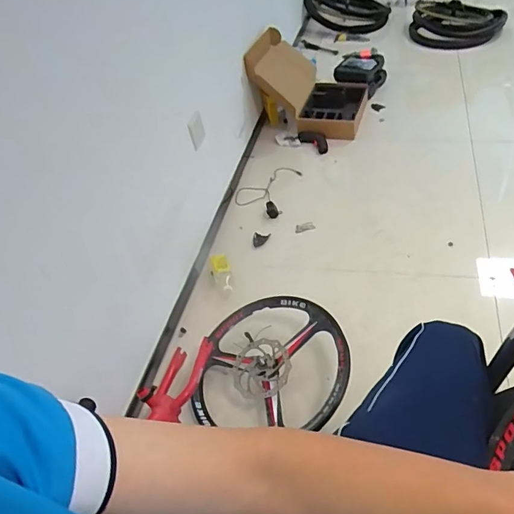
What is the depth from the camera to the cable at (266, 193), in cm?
177.3
